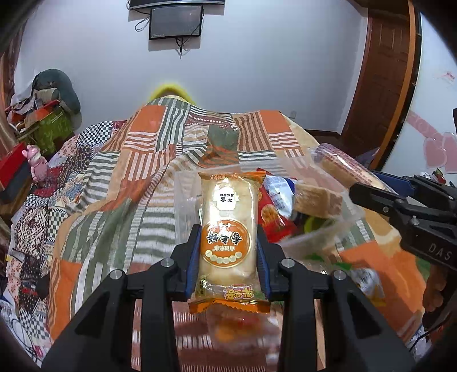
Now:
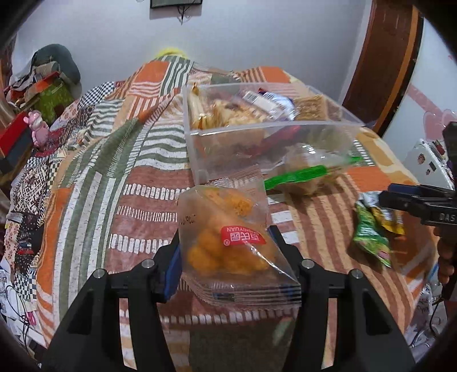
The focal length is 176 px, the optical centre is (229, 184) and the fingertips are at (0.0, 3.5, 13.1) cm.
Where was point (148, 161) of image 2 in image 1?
[145, 258]
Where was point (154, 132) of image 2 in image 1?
[148, 217]
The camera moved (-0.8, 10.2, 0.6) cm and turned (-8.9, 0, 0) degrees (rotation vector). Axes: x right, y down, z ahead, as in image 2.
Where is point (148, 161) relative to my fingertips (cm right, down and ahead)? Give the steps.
In image 1: (145, 258)
Lens distortion: too large to triangulate
Estimated depth ~ 22.5 cm
Right of the camera ~ -11.2 cm
Down from the camera ~ -3.2 cm
From the fingertips = (right, down, depth) - fingertips = (-11.2, -3.2, 22.5) - (0.0, 3.5, 13.1) = (-11.2, -6.7, 9.4) cm
If I closed now, would that point be between the fingertips? no
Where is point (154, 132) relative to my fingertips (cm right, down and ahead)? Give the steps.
In image 1: (148, 217)
Lens distortion: too large to triangulate
Estimated depth ~ 27.4 cm
Right of the camera ~ -12.9 cm
Down from the camera ~ -8.9 cm
From the fingertips = (right, down, depth) - fingertips = (-12.9, -8.9, 27.4) - (0.0, 3.5, 13.1) = (-12.9, -12.4, 14.3) cm
If I closed now, would that point be between the fingertips? no
